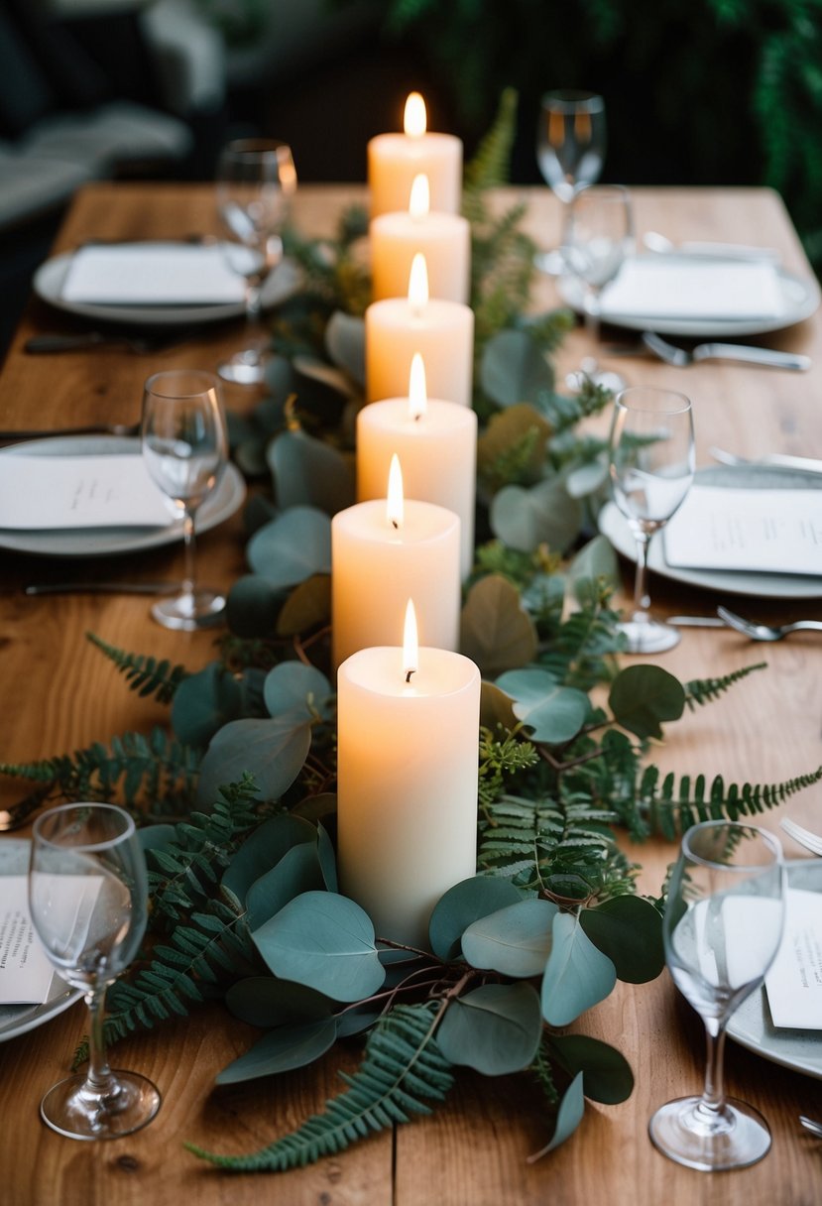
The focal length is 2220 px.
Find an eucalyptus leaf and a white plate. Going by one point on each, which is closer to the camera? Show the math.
Eucalyptus leaf: at (323, 945), depth ≈ 118.1 cm
White plate: at (155, 313), depth ≈ 225.7 cm
Depths: 118.1 < 225.7
Closer: eucalyptus leaf
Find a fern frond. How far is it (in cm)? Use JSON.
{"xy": [367, 1095], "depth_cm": 113.6}
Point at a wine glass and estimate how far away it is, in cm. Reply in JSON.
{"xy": [719, 978], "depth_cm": 109.9}
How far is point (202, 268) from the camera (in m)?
2.402
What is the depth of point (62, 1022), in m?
1.228
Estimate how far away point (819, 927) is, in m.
1.277
